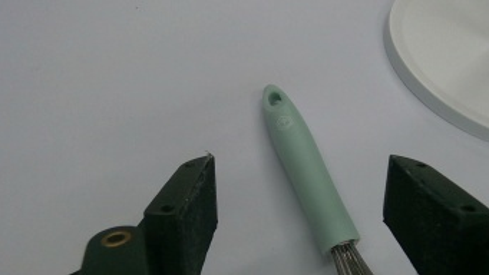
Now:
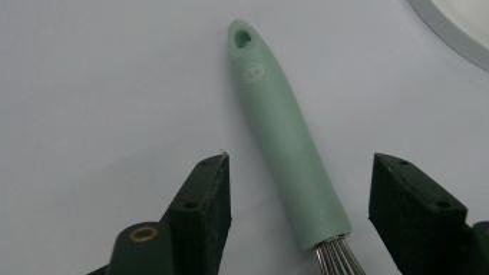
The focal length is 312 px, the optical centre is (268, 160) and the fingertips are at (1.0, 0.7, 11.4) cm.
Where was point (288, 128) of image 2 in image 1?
[310, 162]
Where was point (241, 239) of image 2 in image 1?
[271, 249]
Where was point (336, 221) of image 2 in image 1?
[347, 227]
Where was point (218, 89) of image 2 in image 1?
[254, 135]
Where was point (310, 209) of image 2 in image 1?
[327, 220]
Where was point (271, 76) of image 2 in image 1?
[297, 126]
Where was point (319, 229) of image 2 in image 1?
[334, 234]
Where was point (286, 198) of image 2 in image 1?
[308, 213]
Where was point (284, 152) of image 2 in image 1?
[306, 179]
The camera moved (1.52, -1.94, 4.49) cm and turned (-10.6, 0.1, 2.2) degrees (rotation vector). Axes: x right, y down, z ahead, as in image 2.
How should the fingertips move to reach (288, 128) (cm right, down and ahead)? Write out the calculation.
Same point in image 1: (310, 162)
Lens distortion: small
With the camera's turn undone = (310, 162) rotated by (10.6, -0.1, -2.2) degrees = (309, 102)
Parallax in y = 102 - 128 = -26 px
Pixels from centre = 102 - 160 = -58 px
Depth = (focal length · move down - pixels from centre · move ahead) / parallax = (312 · (-1.94) - (-58) · 4.49) / (-26) = (-605.28 - (-260.42)) / (-26) = -344.86 / (-26) = 13.3 cm
Right of the camera = (x - centre x) · depth / focal length = (288 - 268) · 13.3 / 312 = 0.9 cm
Down from the camera = (y - centre y) · depth / focal length = (128 - 160) · 13.3 / 312 = -1.4 cm
From the fingertips = (right, down, depth) - fingertips = (0.9, -1.4, 13.3) - (1.0, 0.7, 11.4) = (-0.1, -2.1, 1.9) cm
Between the fingers? no
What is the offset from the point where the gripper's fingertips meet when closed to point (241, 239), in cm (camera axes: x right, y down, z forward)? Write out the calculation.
Same point in image 1: (271, 249)
Lens distortion: small
With the camera's turn undone = (271, 249) rotated by (10.6, -0.1, -2.2) degrees = (273, 189)
Parallax in y = 189 - 239 = -50 px
Pixels from centre = 189 - 160 = 29 px
Depth = (focal length · move down - pixels from centre · move ahead) / parallax = (312 · (-1.94) - 29 · 4.49) / (-50) = (-605.28 - 130.21) / (-50) = -735.49 / (-50) = 14.7 cm
Right of the camera = (x - centre x) · depth / focal length = (241 - 268) · 14.7 / 312 = -1.3 cm
Down from the camera = (y - centre y) · depth / focal length = (239 - 160) · 14.7 / 312 = 3.7 cm
From the fingertips = (right, down, depth) - fingertips = (-1.3, 3.7, 14.7) - (1.0, 0.7, 11.4) = (-2.3, 3.0, 3.3) cm
Between the fingers? no
